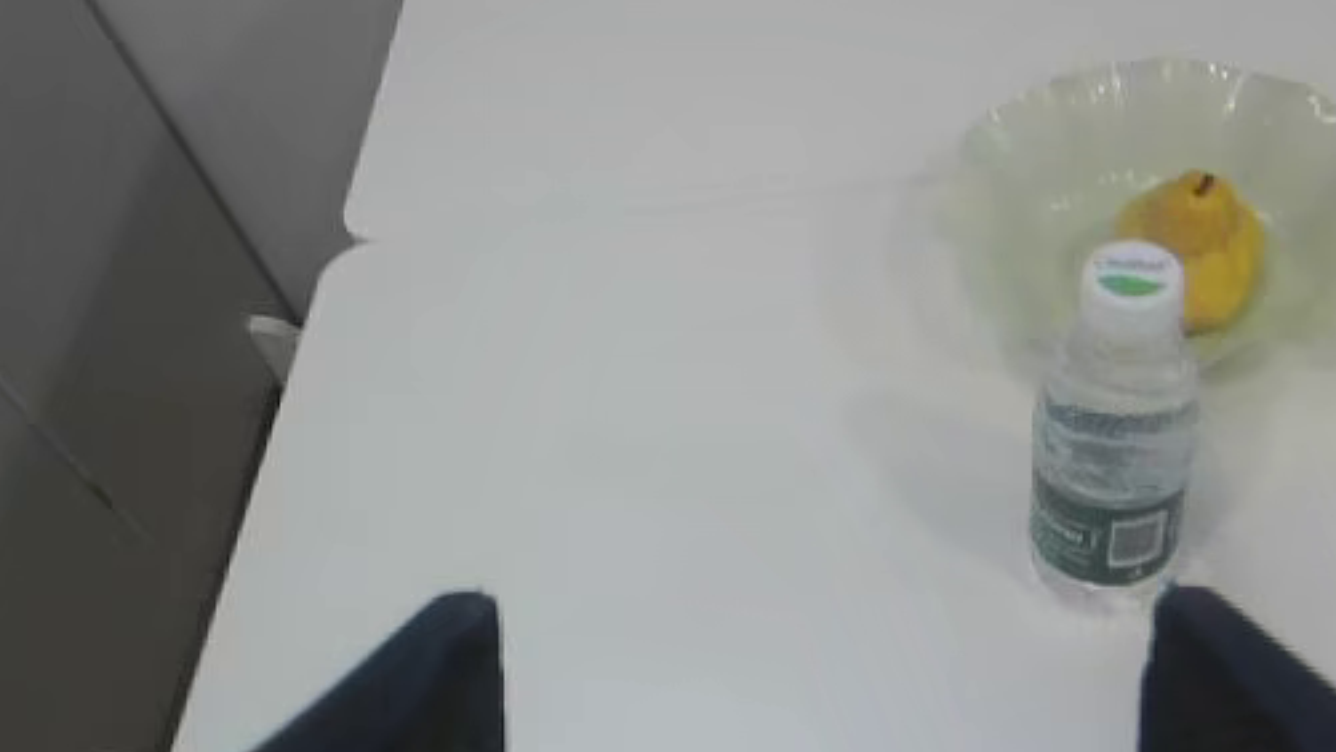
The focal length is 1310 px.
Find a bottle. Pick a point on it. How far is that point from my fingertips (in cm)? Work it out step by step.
Where the fingertips would meet: at (820, 685), depth ≈ 12.0 cm
Bottle: at (1118, 401), depth ≈ 44.1 cm
Ahead = object depth − fingertip depth = 44.1 − 12.0 = 32.1 cm
Right of the fingertips ≈ 10.6 cm
Down from the fingertips ≈ -1.1 cm
Total distance = √(ahead² + right² + down²) = √(32.1² + 10.6² + (-1.1)²) = 33.8 cm
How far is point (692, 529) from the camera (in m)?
0.592
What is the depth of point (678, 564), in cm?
58.0
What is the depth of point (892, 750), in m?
0.510
